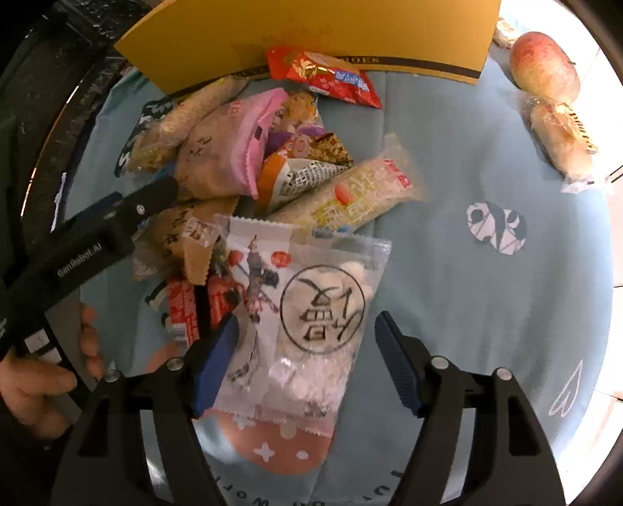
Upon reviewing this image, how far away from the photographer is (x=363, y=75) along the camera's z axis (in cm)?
15.1

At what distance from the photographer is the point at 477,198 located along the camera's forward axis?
0.122 metres

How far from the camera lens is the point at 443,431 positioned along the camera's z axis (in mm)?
42

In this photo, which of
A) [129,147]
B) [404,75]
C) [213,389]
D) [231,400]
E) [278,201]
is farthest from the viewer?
[129,147]

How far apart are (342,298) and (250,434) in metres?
0.126

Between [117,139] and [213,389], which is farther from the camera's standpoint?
[117,139]

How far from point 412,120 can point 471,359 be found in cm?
16.4

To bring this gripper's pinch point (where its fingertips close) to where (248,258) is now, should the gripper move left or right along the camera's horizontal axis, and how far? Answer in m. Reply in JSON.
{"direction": "left", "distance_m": 0.028}

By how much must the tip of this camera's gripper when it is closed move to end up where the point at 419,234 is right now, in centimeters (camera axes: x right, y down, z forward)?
(6.4, -4.8, 0.0)

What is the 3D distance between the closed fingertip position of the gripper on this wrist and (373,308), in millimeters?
36

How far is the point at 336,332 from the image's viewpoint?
10.7 cm

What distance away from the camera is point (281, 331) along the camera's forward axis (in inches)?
4.08

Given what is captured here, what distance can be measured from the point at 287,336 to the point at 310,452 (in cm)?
9.9

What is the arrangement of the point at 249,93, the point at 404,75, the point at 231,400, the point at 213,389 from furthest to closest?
the point at 249,93 > the point at 404,75 > the point at 231,400 > the point at 213,389

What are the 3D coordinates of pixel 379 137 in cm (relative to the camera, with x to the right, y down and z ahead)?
(4.9, -8.0, 14.5)

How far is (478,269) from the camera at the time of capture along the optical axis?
0.117m

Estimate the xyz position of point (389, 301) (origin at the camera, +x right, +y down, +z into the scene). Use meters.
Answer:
(0.046, 0.026, 0.128)

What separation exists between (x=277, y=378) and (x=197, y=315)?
0.063 m

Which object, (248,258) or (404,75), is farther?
(404,75)

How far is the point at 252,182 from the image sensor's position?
0.379ft

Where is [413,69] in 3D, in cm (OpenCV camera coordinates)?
(8.8, -15.5, 14.0)

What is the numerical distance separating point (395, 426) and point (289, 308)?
0.103 metres

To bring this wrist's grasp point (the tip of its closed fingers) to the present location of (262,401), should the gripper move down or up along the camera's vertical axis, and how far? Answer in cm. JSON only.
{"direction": "down", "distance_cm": 3.6}

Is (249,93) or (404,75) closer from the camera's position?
(404,75)

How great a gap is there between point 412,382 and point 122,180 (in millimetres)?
331

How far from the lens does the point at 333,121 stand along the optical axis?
0.156 metres

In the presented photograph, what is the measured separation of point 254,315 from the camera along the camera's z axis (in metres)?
0.103
